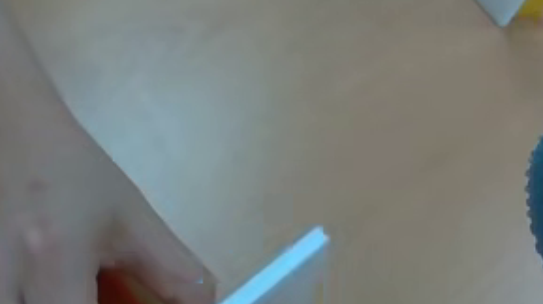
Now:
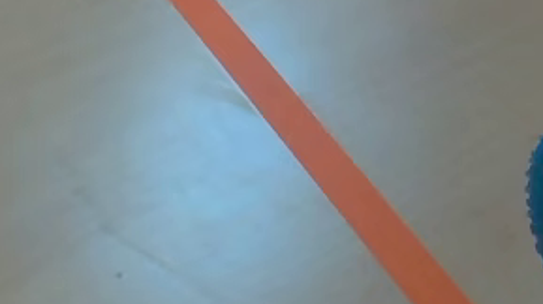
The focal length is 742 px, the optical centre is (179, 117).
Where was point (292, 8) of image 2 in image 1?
hidden
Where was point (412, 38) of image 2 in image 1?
[280, 244]
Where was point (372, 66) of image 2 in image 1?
hidden
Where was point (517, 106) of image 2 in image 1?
out of view
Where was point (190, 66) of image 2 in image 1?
hidden
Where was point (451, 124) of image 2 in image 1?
out of view
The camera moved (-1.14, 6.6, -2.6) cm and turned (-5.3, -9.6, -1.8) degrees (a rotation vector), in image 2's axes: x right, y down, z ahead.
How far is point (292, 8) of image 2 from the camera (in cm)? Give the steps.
Same point in image 1: hidden, so can't triangulate
Depth ≈ 35.8 cm
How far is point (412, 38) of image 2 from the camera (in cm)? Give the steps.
Same point in image 1: (280, 244)
Lens distortion: small
Corrected for the turn = (280, 244) rotated by (5.3, 9.6, 1.8) degrees = (406, 183)
Shift in y = 183 - 38 = 145 px
Pixels from centre = 183 - 117 = 66 px
Depth = (focal length · move down - pixels from centre · move ahead) / shift = (742 · 6.6 - 66 · (-2.6)) / 145 = (4897.2 - (-171.6)) / 145 = 5068.8 / 145 = 35.0 cm
